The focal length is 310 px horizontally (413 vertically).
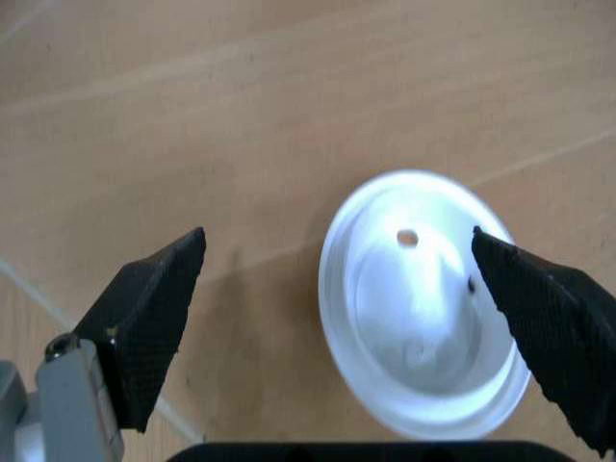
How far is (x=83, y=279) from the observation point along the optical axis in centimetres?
17.2

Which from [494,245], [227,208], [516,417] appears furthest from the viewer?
[227,208]

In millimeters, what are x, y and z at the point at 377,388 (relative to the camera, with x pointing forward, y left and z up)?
(142, -34, -53)

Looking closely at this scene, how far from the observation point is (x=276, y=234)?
177 mm

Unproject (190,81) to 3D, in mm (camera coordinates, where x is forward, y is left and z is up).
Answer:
(227, 83, 83)

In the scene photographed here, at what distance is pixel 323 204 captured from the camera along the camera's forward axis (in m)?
0.183

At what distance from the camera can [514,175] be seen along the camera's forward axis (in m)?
0.186

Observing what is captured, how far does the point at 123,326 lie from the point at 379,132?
172 millimetres

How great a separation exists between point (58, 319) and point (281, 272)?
12.0 centimetres

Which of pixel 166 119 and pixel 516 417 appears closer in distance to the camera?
pixel 516 417

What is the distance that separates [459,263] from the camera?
0.533 feet

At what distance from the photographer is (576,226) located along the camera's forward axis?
17.2 centimetres

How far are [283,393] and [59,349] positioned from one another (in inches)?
3.88

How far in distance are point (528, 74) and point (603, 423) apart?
20.9 cm

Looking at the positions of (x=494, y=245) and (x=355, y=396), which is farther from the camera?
(x=355, y=396)

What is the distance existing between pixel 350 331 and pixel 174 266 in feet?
0.288

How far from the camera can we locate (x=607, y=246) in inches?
6.58

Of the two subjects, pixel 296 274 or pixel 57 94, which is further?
pixel 57 94

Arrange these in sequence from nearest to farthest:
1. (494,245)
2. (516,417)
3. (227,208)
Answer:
(494,245)
(516,417)
(227,208)

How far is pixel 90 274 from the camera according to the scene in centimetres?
17.3

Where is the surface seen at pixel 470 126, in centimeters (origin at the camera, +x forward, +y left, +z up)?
(20.2, -10.8, 5.2)

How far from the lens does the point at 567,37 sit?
231mm

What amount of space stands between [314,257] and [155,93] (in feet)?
0.496
